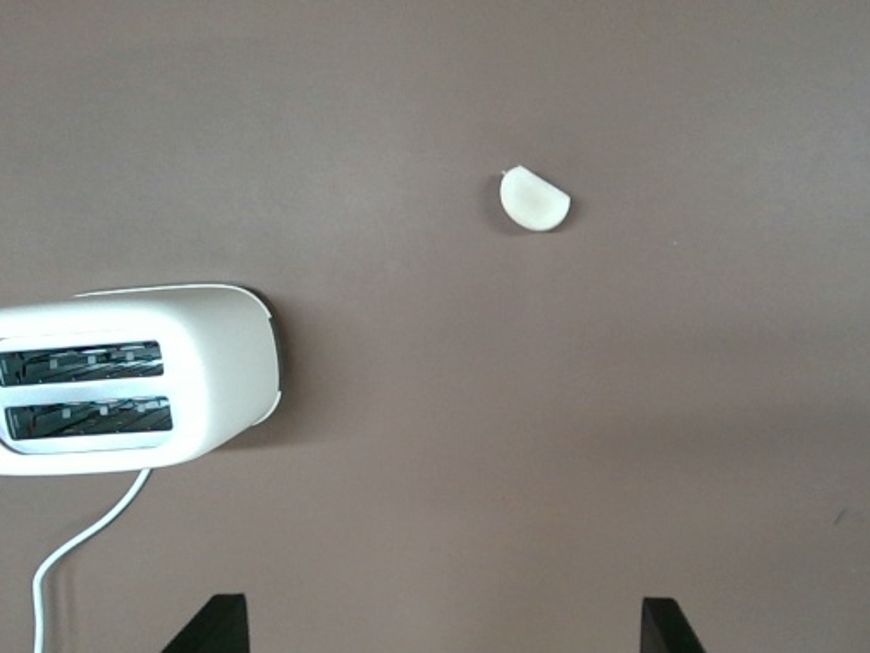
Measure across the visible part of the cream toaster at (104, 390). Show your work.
True span ≈ 13.8 cm
Opposite edges: (94, 292), (113, 471)
Span in pixels = √((113 − 94)² + (471 − 292)²) = 180 px
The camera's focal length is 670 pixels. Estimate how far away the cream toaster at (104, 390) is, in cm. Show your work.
Depth = focal length × true span / span in pixels = 670 × 13.8 / 180 = 51.4 cm
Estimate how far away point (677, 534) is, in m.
0.657
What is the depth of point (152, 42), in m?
0.586
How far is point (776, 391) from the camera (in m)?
0.628
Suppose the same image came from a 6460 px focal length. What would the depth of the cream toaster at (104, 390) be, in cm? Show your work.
Depth = focal length × true span / span in pixels = 6460 × 13.8 / 180 = 495.3 cm
